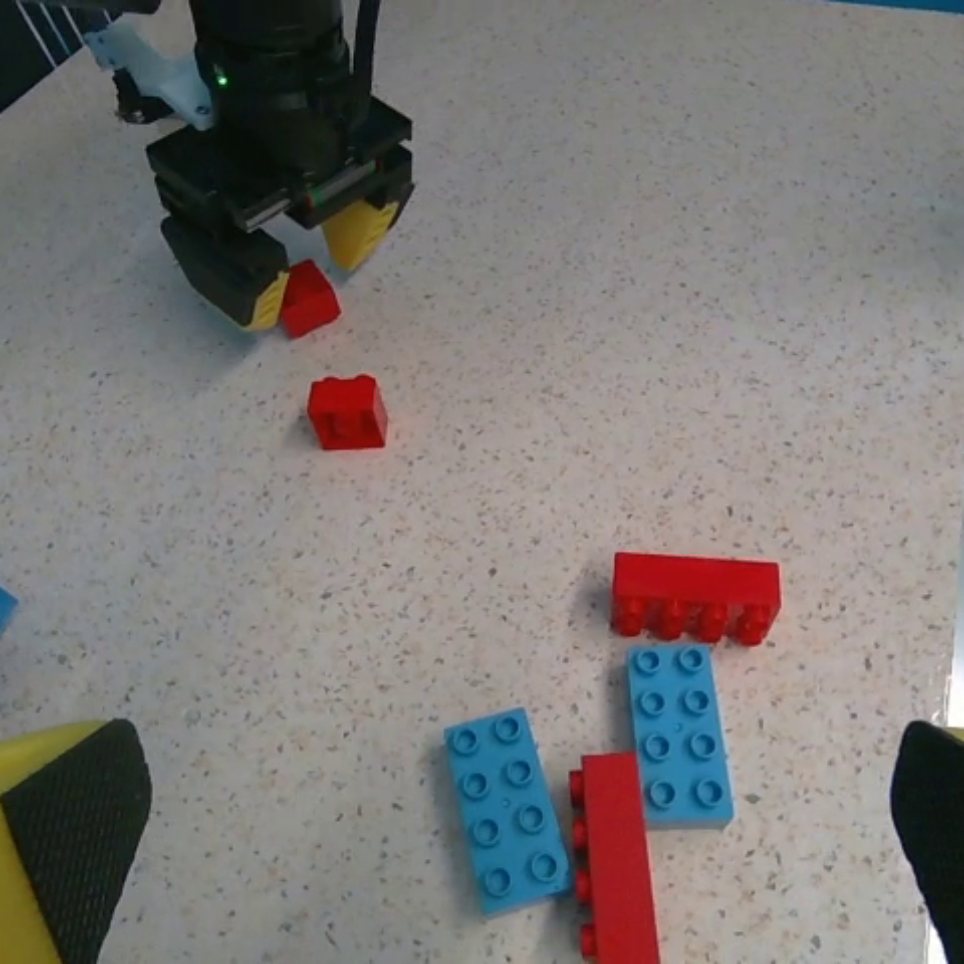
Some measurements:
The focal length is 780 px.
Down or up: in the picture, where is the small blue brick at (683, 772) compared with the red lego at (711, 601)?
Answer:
down
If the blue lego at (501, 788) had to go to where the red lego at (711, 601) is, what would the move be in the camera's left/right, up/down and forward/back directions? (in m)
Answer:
0.080 m to the right; 0.063 m up; 0.021 m forward
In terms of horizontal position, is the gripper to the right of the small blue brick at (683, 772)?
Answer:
no
